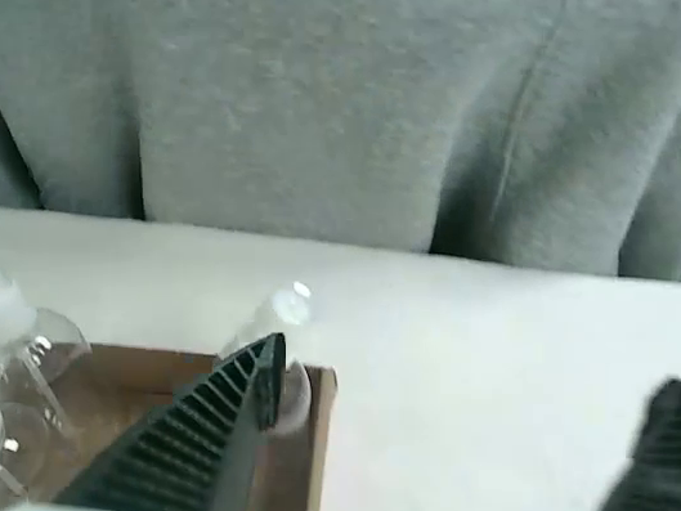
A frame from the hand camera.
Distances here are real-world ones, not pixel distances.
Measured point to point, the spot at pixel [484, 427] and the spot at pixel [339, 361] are 8.3 centimetres apart.
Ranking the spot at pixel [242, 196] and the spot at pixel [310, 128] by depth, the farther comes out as the spot at pixel [242, 196].
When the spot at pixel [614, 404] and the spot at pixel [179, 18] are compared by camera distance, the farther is the spot at pixel [614, 404].
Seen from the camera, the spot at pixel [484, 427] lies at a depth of 29.8 centimetres.
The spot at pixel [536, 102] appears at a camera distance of 28.1 centimetres.
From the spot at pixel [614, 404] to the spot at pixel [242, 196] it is 23.7 centimetres.
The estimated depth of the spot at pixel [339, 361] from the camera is 31.7 centimetres.
